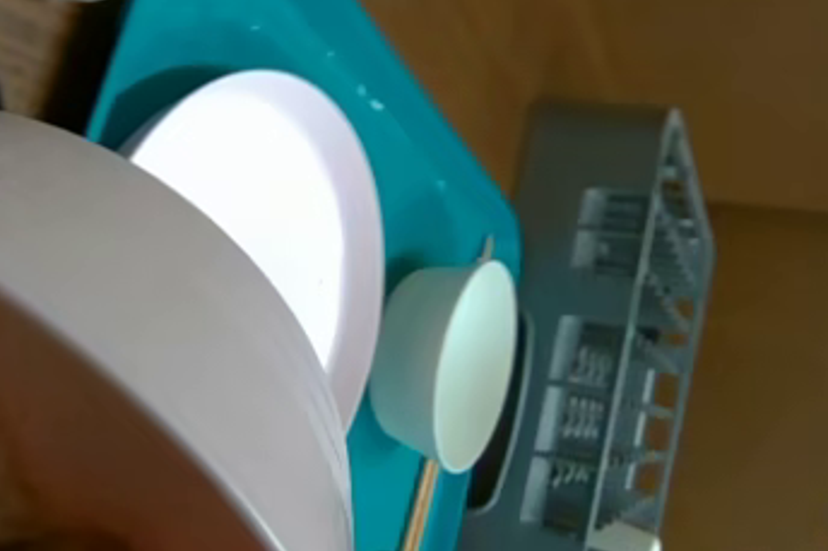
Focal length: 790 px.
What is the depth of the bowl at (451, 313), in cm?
40.8
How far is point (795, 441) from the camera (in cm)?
100.7
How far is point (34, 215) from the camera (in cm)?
7.7
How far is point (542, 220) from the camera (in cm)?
59.0
